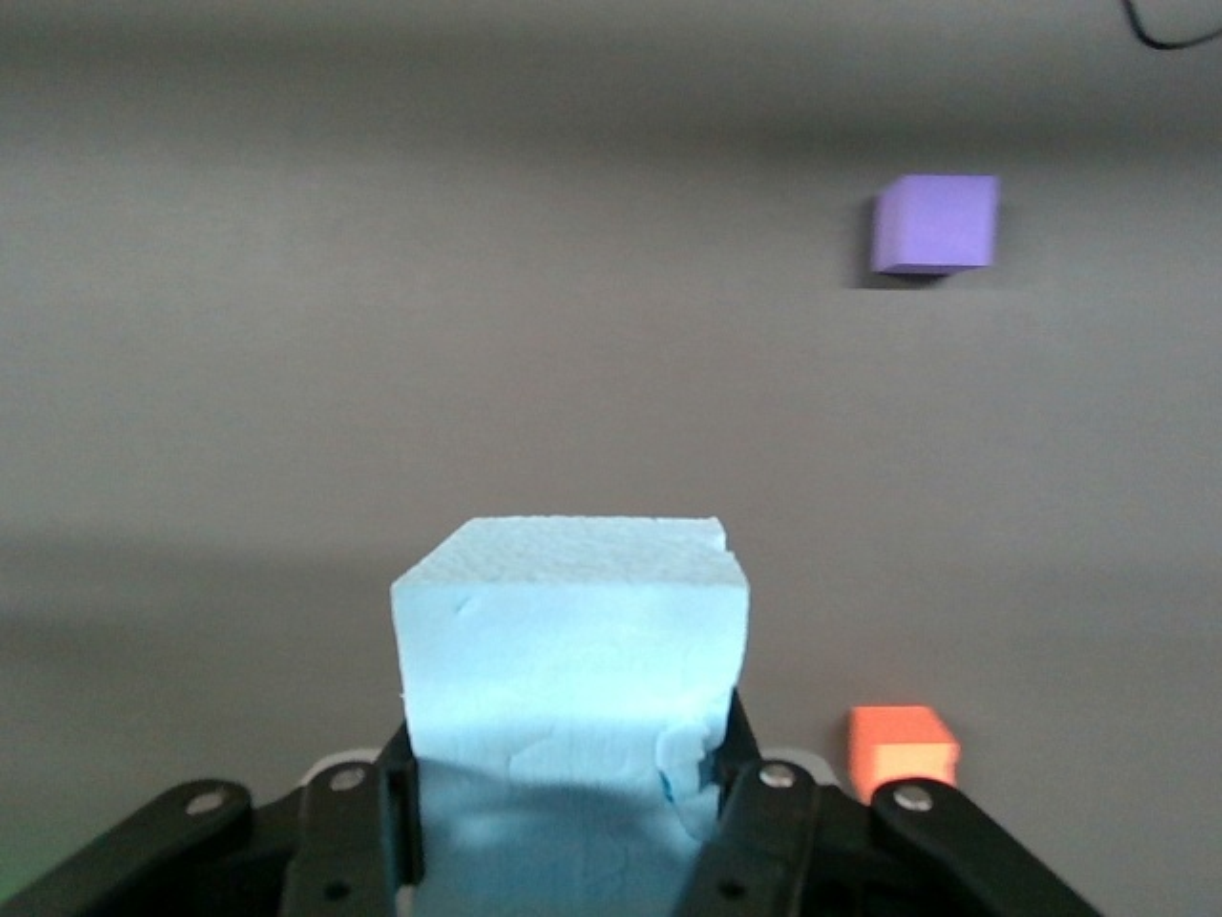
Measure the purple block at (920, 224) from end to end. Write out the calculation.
Physical size ≈ 8.1 cm
Endpoints: (874, 223), (992, 226)
Size in pixels = √((992 − 874)² + (226 − 223)²) = 118 px
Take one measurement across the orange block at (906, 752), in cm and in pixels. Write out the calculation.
Physical size ≈ 8.3 cm
Endpoints: (849, 754), (956, 751)
Size in pixels = √((956 − 849)² + (754 − 751)²) = 107 px
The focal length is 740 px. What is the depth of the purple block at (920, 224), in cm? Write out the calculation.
Distance = focal length × physical size ÷ size in pixels = 740 × 8.1 ÷ 118 = 50.8 cm
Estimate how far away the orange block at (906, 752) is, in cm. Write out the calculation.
Distance = focal length × physical size ÷ size in pixels = 740 × 8.3 ÷ 107 = 57.4 cm
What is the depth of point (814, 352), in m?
0.575
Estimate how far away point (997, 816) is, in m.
0.622
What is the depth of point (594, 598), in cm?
13.1
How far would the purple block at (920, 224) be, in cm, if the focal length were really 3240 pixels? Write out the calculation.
Distance = focal length × physical size ÷ size in pixels = 3240 × 8.1 ÷ 118 = 222.4 cm
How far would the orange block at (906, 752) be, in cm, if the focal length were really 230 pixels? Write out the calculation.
Distance = focal length × physical size ÷ size in pixels = 230 × 8.3 ÷ 107 = 17.8 cm
